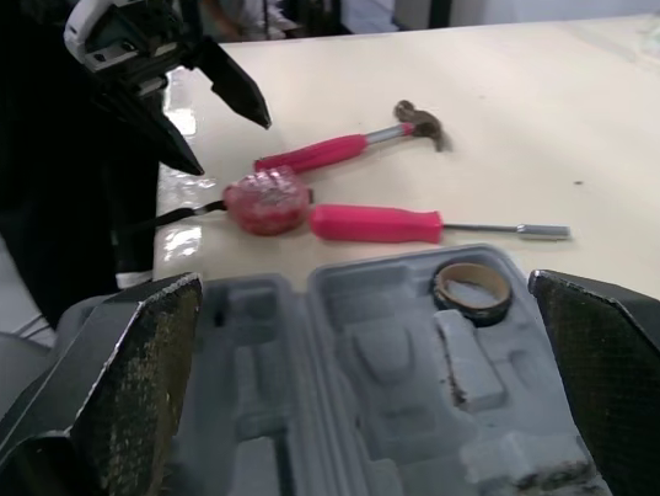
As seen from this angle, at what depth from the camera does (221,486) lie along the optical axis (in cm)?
18.4

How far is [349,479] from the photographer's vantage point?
0.179 meters

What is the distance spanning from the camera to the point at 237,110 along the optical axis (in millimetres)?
349

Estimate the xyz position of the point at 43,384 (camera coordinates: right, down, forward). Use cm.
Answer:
(-3.6, 1.7, 5.9)

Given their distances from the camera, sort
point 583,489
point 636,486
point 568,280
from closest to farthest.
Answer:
point 636,486 < point 568,280 < point 583,489

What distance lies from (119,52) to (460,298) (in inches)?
9.34

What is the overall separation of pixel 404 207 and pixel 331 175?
2.74 inches

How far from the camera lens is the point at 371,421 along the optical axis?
203 millimetres

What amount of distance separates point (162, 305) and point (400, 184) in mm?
307

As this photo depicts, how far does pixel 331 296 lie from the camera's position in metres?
0.265

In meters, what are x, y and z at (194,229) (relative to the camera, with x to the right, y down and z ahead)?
(-0.096, -0.013, 0.337)

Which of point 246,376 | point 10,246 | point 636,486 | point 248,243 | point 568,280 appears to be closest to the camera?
point 636,486

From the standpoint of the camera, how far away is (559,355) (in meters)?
0.092

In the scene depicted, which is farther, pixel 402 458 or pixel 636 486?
pixel 402 458

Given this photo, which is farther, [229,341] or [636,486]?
[229,341]

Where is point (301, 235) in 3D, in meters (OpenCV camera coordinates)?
(-0.020, -0.008, 0.328)

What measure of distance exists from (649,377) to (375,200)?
292 mm

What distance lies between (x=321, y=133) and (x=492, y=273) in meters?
0.226

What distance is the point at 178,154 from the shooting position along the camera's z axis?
0.947 feet

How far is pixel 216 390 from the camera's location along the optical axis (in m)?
0.220

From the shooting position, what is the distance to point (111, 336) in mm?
65

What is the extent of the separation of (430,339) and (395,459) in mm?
69

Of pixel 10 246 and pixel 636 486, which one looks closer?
pixel 636 486
